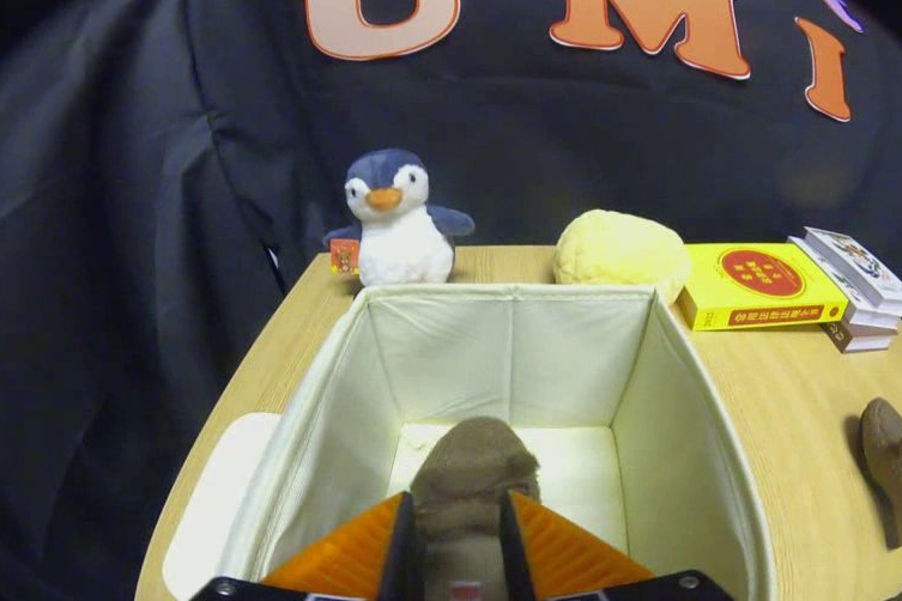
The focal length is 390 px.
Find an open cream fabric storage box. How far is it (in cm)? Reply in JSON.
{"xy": [698, 419], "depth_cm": 16.6}
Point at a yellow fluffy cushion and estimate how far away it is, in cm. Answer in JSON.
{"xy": [621, 252], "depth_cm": 39.8}
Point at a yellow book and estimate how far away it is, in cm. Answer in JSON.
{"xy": [758, 285], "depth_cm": 42.3}
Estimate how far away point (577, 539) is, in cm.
10.2
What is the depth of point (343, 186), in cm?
70.9
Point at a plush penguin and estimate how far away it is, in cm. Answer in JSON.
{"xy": [399, 222], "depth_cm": 43.7}
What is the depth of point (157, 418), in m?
0.626
